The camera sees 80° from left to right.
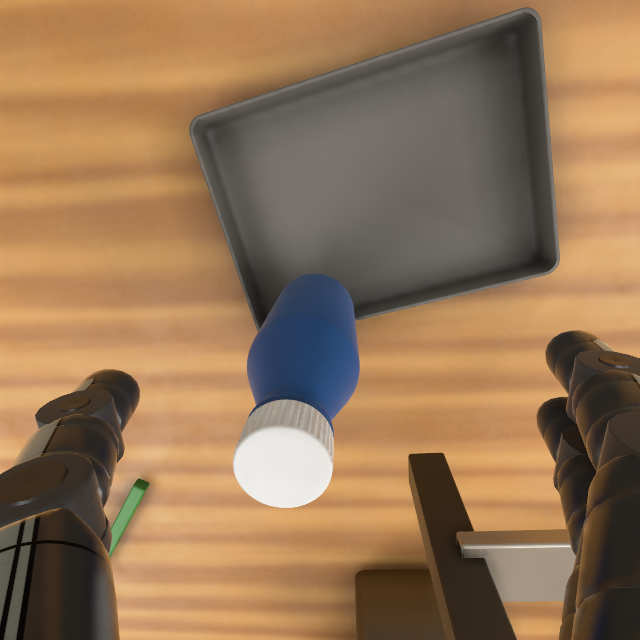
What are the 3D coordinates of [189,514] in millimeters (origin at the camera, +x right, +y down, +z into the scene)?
(-134, 199, 389)

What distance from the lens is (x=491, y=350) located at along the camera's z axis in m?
0.315

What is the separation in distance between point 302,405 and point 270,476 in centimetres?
2.4

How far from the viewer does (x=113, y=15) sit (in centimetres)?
25.3

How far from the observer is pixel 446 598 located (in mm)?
173

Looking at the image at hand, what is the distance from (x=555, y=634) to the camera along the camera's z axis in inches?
16.46

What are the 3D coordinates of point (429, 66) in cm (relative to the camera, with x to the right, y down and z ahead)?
(7.2, -16.7, 25.1)

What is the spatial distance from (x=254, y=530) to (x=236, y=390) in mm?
163

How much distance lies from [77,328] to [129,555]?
262mm

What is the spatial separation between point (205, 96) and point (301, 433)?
0.254 metres

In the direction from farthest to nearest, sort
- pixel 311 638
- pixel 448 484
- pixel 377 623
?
pixel 311 638 > pixel 377 623 > pixel 448 484

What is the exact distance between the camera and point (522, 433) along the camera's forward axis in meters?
0.339

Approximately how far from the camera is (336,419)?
0.344m

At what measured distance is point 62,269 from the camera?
312 mm

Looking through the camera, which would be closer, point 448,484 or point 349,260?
point 448,484

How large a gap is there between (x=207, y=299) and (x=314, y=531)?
26.0 centimetres

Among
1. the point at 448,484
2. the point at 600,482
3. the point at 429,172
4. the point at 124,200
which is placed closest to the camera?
the point at 600,482

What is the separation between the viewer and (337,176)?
0.275 meters

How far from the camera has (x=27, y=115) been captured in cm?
27.5

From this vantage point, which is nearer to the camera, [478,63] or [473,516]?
[478,63]

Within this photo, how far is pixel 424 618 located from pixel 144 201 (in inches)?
17.10

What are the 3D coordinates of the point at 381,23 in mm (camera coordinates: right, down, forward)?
(40, -192, 247)

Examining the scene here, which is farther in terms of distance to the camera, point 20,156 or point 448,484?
point 20,156
